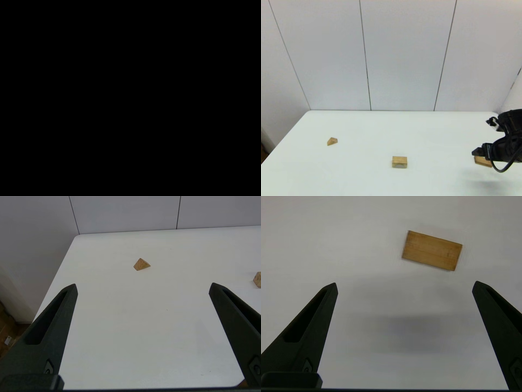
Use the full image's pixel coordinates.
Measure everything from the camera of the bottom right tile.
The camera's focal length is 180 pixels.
The slab at <432, 250> — how long is it, in meters? -> 0.065 m
The slab at <432, 250> width, in meters? -> 0.032 m
How far does the slab at <432, 250> lie from the point of view of this shot, in meters? -> 0.205 m
